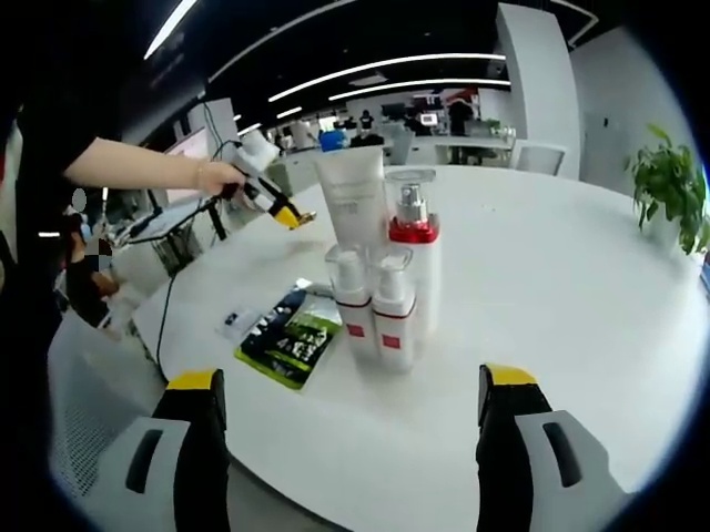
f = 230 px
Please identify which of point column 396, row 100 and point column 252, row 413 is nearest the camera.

point column 252, row 413

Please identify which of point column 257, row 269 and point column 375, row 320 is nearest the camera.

point column 375, row 320

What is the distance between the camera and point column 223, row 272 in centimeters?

46.5 centimeters

